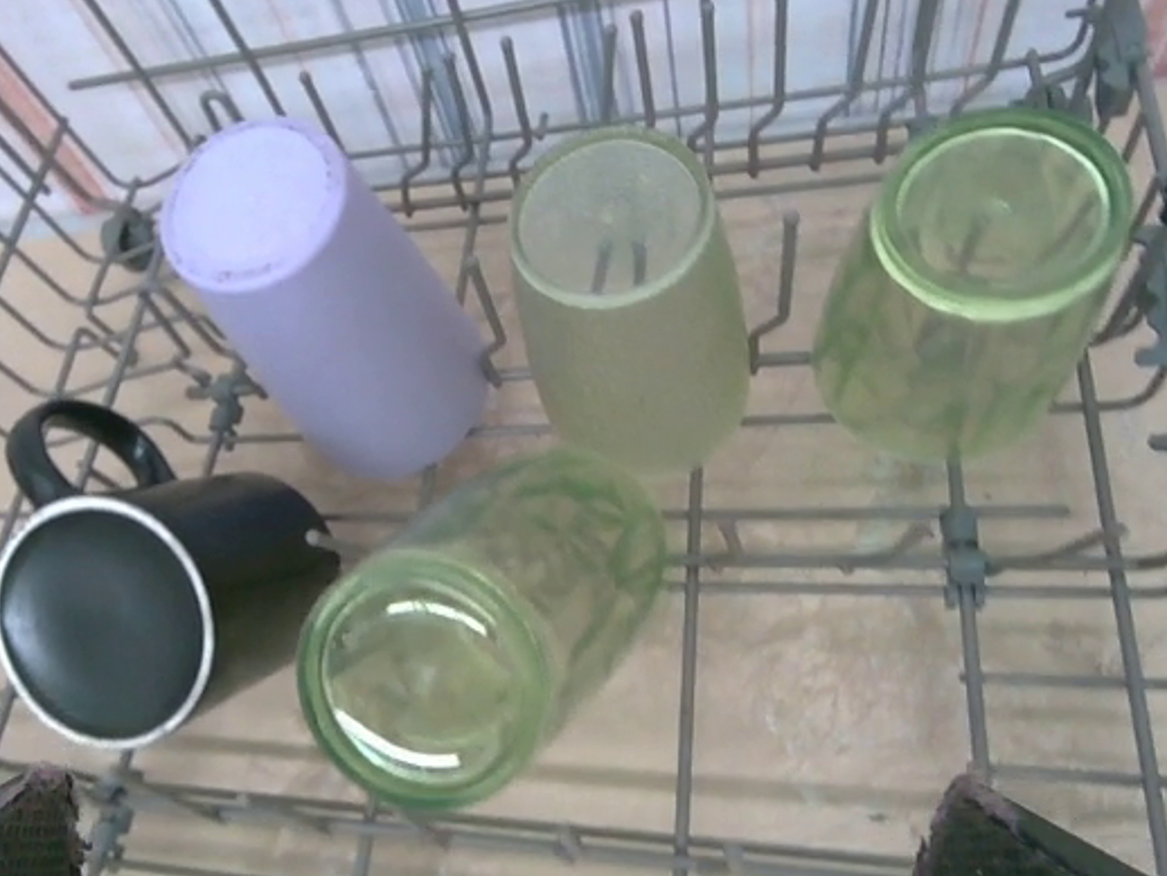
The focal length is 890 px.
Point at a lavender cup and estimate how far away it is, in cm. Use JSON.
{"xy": [318, 296], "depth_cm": 26.3}
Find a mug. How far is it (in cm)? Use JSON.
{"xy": [149, 600], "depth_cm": 26.9}
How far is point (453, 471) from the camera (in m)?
0.393
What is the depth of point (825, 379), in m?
0.311
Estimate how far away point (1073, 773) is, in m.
0.276
